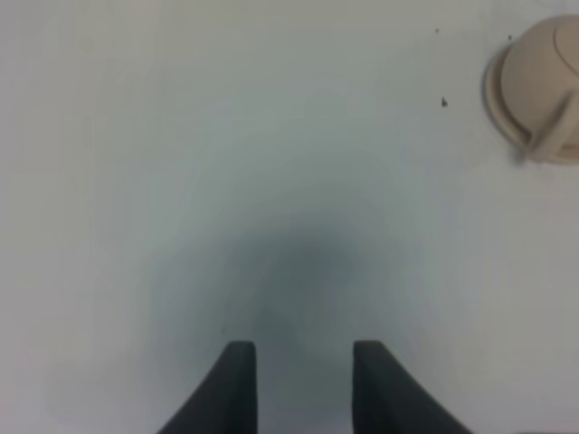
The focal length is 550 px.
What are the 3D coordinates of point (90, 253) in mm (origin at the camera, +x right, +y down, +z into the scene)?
(-117, 19, 317)

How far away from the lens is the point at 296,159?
0.35m

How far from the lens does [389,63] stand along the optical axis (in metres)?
0.38

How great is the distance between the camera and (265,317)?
0.32 meters

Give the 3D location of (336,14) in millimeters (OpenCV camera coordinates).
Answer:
(30, -144, 386)

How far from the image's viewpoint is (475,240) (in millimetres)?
343

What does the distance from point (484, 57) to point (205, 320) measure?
0.26 metres

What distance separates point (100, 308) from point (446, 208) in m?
0.21

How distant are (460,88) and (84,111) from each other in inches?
9.68

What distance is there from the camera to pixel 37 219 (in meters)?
0.32

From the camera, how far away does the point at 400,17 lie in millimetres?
390

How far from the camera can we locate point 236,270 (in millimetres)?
323

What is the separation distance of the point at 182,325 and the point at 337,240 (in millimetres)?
105

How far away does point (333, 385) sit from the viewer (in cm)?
30.9

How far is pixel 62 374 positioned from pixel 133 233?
0.277 ft

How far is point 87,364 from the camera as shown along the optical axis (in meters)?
0.30

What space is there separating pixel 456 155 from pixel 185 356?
20.9 centimetres

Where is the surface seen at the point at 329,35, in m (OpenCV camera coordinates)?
(0.024, -0.128, 0.380)
